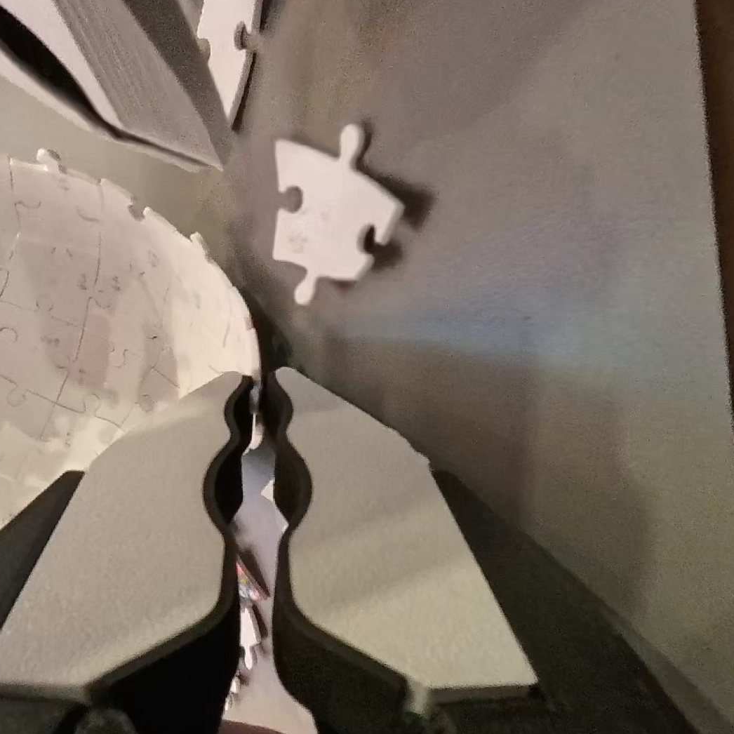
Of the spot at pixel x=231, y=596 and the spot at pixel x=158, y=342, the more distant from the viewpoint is the spot at pixel x=158, y=342.
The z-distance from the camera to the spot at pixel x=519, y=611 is 7 centimetres.
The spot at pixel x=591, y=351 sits 9 centimetres from the camera.
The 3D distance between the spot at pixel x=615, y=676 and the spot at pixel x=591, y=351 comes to 5 centimetres.
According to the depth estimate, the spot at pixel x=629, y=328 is 9 centimetres from the camera.
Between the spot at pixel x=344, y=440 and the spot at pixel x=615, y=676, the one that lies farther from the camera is the spot at pixel x=344, y=440.
